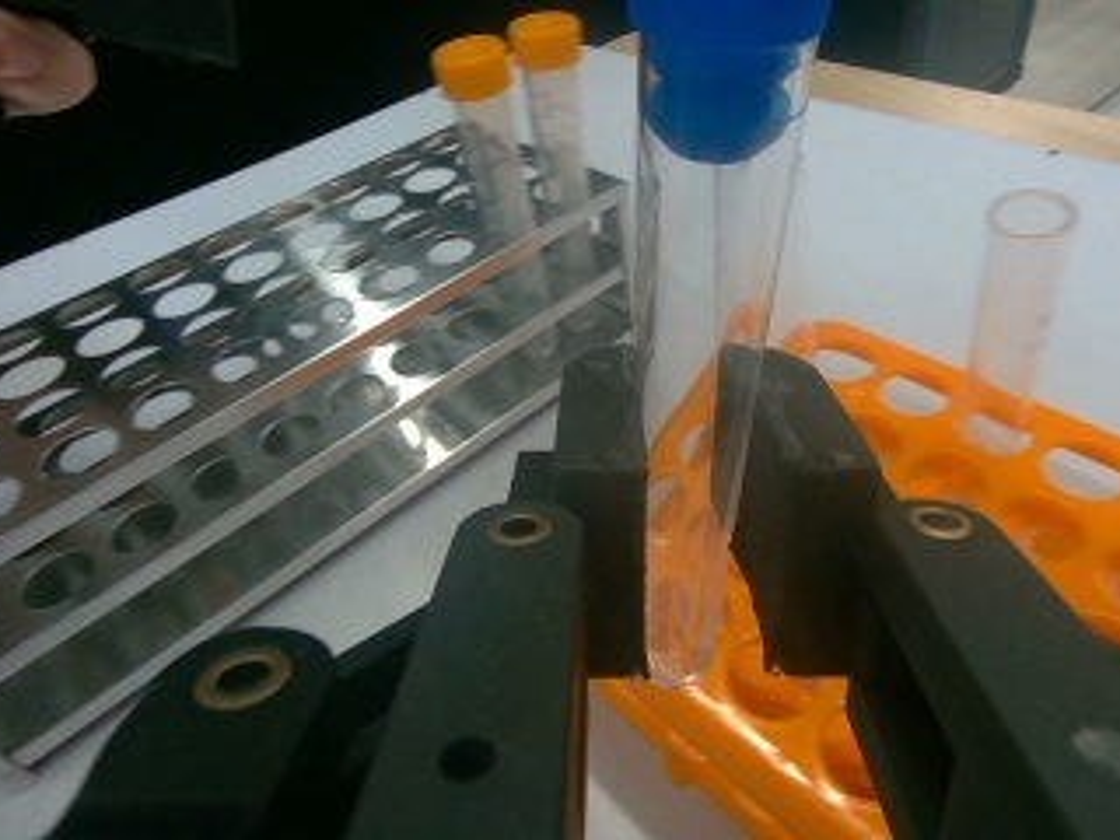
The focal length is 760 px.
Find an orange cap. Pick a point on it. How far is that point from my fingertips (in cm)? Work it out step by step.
Where the fingertips would meet: at (688, 463), depth ≈ 11.2 cm
Orange cap: at (544, 47), depth ≈ 22.0 cm
Ahead = object depth − fingertip depth = 22.0 − 11.2 = 10.8 cm
Right of the fingertips ≈ -3.3 cm
Down from the fingertips ≈ -11.5 cm
Total distance = √(ahead² + right² + down²) = √(10.8² + (-3.3)² + (-11.5)²) = 16.1 cm
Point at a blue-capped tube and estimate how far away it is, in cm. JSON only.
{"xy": [726, 50], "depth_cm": 5.2}
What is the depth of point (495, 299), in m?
0.268
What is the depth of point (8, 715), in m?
0.201
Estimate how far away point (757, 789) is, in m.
0.141
